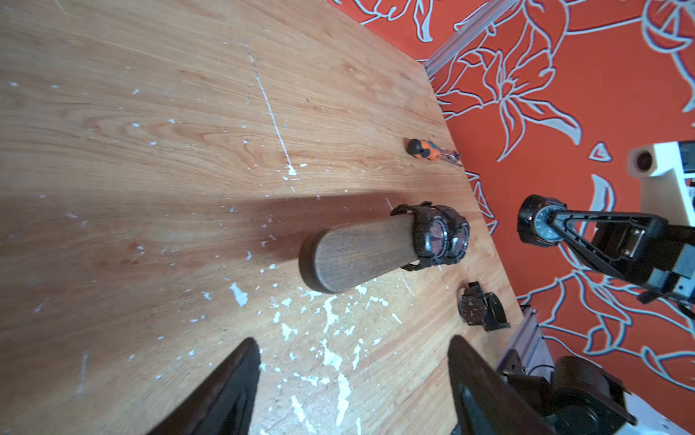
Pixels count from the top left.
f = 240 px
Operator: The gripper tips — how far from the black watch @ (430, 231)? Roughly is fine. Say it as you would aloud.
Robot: Eighteen centimetres.
